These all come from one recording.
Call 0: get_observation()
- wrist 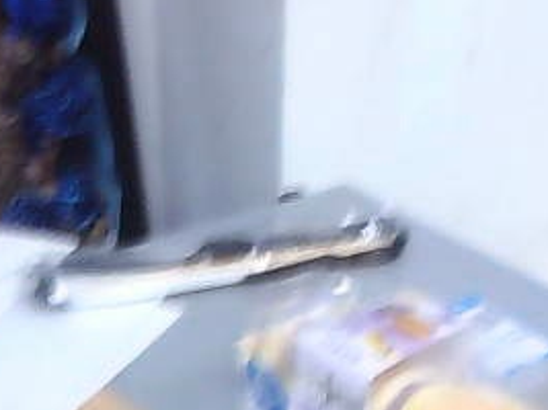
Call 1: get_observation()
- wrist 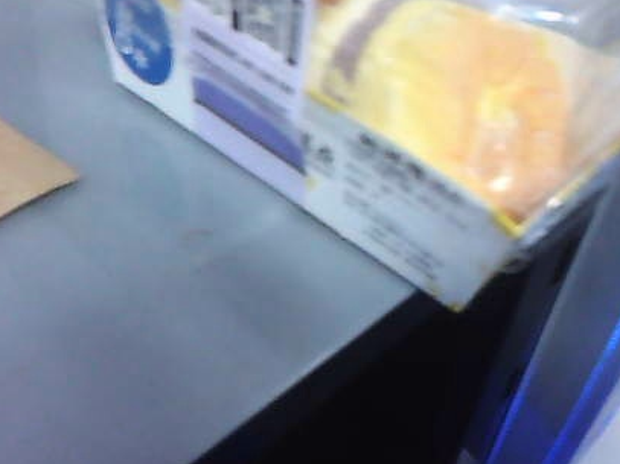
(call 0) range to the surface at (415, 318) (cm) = 36.1
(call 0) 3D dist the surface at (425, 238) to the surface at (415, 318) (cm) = 22.1
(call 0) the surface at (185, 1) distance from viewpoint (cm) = 79.6
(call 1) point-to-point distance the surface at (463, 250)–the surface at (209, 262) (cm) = 5.5
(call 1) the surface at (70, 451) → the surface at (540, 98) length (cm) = 11.0
